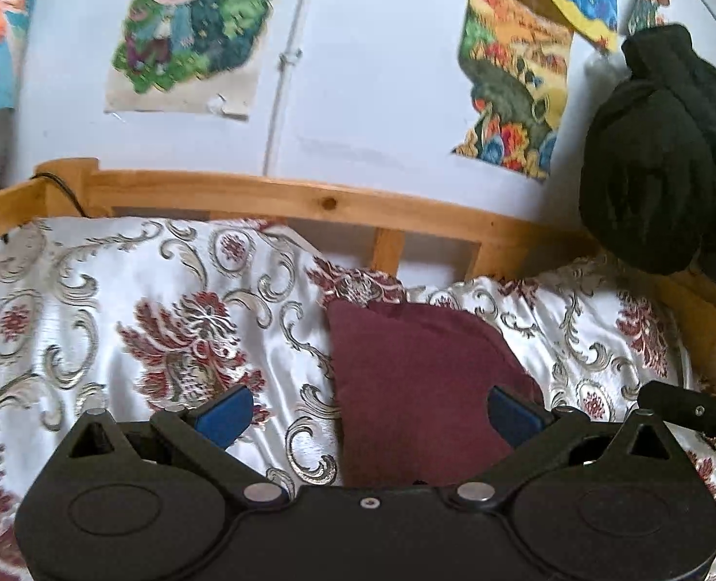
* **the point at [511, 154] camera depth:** 633 mm
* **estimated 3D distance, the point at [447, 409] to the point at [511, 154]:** 517 mm
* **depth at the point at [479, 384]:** 416 mm
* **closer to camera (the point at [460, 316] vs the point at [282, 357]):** the point at [282, 357]
